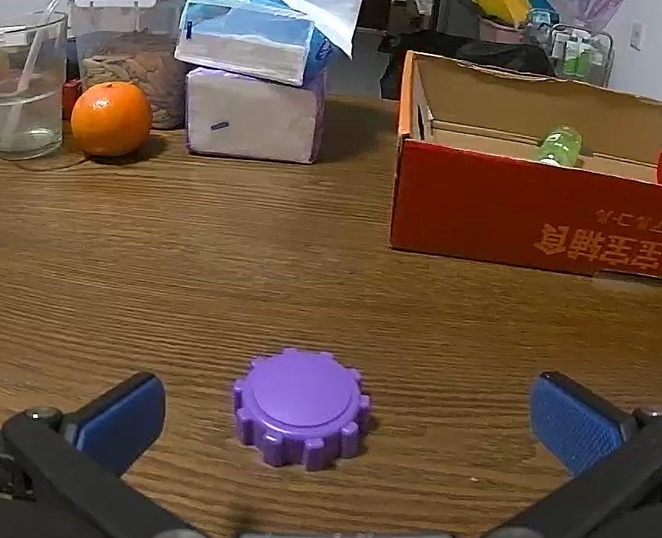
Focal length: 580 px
What's the distance to point x=477, y=108 from the camera position, in millimetres? Reply in plain English. Close to 509 millimetres.
What's the 3D distance the purple cap seen at x=303, y=416 to point x=564, y=389, in millimetres? Reply in plain English. I get 112 millimetres.
What distance separates the purple cap seen at x=303, y=416 from the camera, in millimetres? Reply in plain English. It's 212 millimetres away.
Work out whether point x=488, y=38 or point x=405, y=15 is the more distant one. Reply in plain English. Looks like point x=405, y=15.
How far from point x=530, y=441 is point x=477, y=108, in millimetres? Reply in plain English. Straight line: 361 millimetres.
Pick the nearer of point x=530, y=441 and point x=640, y=121. Reply in plain English. The nearer one is point x=530, y=441.
